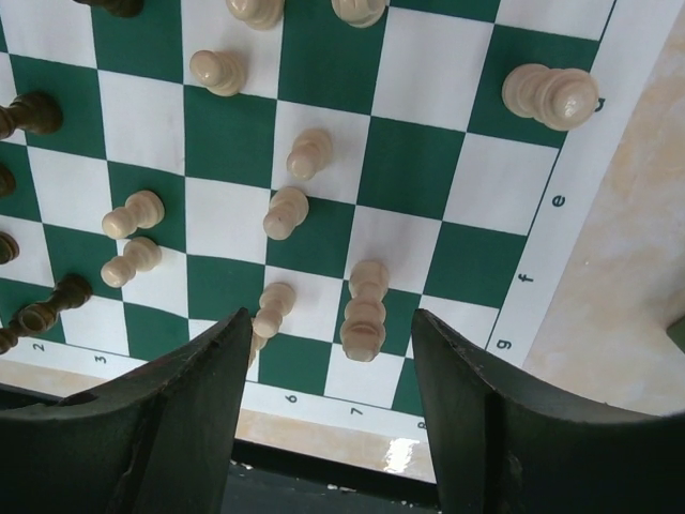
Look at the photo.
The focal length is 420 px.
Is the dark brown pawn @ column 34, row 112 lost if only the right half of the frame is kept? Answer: yes
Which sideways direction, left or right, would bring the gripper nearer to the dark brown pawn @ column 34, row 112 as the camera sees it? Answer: left
